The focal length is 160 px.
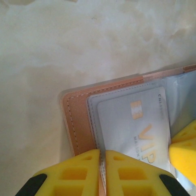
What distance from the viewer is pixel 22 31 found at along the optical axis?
76mm

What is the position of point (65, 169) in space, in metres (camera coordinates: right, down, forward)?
(-0.014, 0.031, 0.070)

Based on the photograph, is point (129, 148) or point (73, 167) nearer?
point (73, 167)

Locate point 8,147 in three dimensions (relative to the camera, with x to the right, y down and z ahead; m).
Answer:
(-0.042, 0.024, 0.076)

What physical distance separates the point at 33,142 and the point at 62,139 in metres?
0.01

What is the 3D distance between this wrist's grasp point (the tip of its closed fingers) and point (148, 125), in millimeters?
39

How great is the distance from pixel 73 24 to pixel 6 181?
86 mm

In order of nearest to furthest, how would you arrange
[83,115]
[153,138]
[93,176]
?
[93,176] < [83,115] < [153,138]

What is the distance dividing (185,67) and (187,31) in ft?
0.11

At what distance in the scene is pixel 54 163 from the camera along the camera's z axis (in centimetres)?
8.6

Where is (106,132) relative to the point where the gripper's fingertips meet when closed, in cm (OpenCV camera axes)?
(0.2, -1.4, 0.1)

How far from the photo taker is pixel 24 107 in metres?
0.08

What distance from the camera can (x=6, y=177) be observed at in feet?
0.25

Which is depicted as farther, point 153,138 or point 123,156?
point 153,138

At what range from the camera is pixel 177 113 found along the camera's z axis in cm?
12.3

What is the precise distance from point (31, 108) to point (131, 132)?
0.202ft

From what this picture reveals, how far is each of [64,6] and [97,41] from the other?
0.081 feet

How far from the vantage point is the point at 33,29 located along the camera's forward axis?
0.259ft

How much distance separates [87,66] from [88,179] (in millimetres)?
59

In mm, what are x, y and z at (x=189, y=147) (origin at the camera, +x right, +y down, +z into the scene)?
(60, 33, 102)

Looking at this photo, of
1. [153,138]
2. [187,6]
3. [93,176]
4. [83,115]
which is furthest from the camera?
[187,6]

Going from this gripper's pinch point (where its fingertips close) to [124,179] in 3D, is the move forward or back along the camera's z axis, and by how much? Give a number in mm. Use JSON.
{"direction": "back", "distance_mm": 22}

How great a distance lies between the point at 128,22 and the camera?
4.17 inches

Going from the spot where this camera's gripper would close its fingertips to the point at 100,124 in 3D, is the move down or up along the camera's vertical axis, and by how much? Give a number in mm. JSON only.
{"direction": "up", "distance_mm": 20}

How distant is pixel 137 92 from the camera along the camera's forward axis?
0.10m

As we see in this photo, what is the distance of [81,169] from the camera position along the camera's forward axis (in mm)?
70

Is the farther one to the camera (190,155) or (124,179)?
(190,155)
